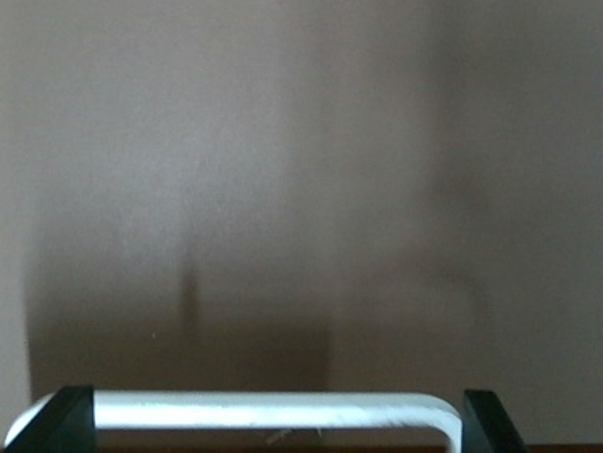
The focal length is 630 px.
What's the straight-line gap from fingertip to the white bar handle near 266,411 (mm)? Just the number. 68
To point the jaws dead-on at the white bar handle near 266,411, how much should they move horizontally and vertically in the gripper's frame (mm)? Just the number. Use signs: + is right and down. [-9, 32]
